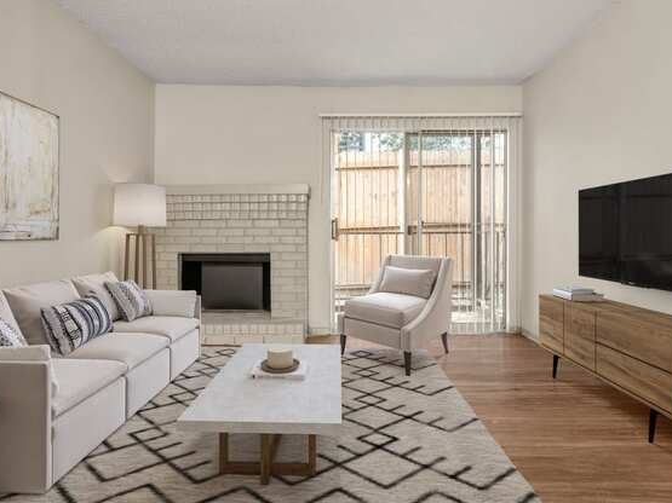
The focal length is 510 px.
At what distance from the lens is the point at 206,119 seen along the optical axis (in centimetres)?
553

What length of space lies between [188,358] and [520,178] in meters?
3.86

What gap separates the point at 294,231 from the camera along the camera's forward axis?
5457 mm

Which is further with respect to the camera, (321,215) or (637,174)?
(321,215)

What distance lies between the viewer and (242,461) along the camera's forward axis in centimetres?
239

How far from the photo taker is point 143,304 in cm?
402

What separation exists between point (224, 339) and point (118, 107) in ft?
7.86

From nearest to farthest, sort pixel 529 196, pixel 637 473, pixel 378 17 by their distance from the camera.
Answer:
pixel 637 473, pixel 378 17, pixel 529 196

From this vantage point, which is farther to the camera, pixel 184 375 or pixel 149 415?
pixel 184 375

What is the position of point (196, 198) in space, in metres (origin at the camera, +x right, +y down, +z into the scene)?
(-1.47, -0.56, 5.41)

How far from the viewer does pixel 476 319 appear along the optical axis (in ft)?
18.1

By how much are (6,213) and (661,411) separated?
12.6 ft

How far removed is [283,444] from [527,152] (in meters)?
4.14

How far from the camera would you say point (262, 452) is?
217 centimetres

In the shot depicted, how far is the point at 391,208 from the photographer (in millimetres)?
5643

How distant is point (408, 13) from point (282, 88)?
2.06 m

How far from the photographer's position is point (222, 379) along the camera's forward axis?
2.57 m

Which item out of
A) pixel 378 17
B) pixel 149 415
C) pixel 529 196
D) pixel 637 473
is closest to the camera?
pixel 637 473

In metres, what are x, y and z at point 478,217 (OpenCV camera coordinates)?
(1.56, -0.38, 5.49)

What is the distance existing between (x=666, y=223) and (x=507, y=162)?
280cm

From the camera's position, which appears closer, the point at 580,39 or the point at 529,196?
the point at 580,39

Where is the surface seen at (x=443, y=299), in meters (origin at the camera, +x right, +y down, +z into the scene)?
(0.93, 0.41, 4.36)

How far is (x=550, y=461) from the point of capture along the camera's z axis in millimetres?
2397
